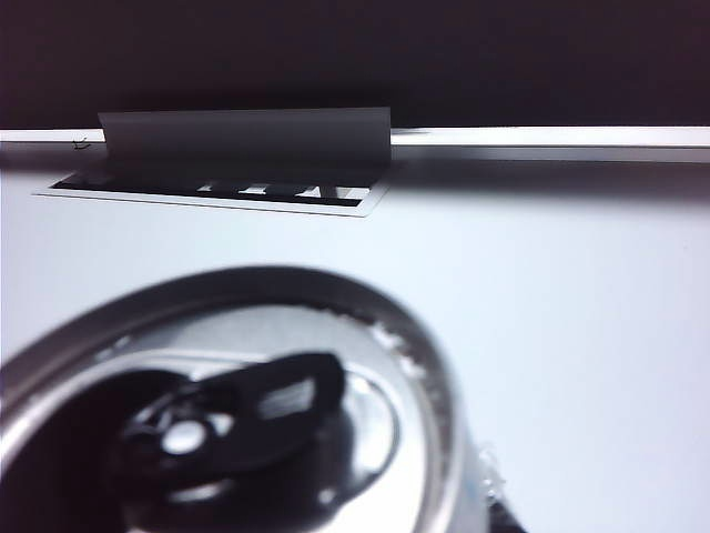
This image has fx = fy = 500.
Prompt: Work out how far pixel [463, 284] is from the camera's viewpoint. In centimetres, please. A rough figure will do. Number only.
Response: 30

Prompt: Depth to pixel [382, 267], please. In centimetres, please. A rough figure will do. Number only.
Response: 33

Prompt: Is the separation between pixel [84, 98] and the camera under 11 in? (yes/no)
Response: No

